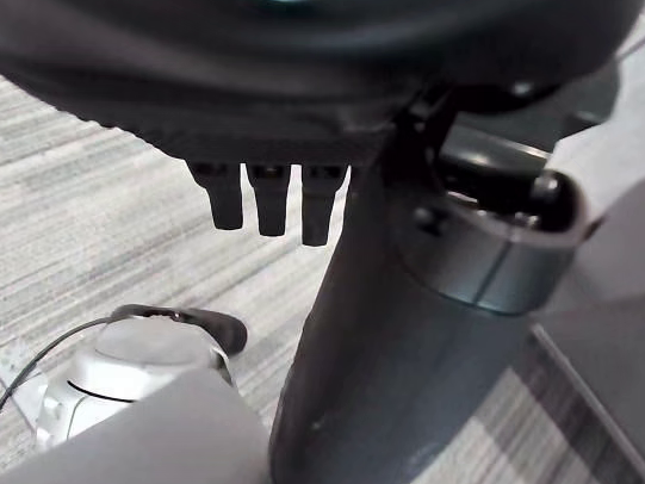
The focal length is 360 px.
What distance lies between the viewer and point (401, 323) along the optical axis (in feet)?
0.205

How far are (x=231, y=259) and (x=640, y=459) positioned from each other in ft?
2.330

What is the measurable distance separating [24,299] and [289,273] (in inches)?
16.84

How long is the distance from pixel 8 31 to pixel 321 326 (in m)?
0.068

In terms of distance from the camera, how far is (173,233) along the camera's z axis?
0.655 meters

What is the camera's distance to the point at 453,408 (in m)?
0.066

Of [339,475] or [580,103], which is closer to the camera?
[580,103]

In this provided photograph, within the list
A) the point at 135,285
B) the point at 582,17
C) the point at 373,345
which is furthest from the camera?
the point at 135,285

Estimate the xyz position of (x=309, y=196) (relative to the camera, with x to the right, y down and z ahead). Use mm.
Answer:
(-5, -17, 136)

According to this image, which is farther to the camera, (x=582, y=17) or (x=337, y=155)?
(x=337, y=155)

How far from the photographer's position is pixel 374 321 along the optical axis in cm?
6.5

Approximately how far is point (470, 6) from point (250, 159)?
0.049m

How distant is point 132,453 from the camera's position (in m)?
0.155

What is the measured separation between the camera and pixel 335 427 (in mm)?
78

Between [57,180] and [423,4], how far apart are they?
763 mm

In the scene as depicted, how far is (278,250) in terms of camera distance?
71.6cm

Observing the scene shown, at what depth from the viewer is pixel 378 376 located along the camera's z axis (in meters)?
0.068

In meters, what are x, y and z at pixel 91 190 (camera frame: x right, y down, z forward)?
(-0.415, -0.092, 0.642)

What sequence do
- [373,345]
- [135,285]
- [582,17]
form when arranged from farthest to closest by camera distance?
[135,285] > [373,345] > [582,17]

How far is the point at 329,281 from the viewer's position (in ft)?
0.255

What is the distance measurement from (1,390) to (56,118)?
0.492 metres

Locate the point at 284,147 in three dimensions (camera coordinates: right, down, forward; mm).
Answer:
(-7, -18, 72)

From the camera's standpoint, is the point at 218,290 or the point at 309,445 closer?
the point at 309,445
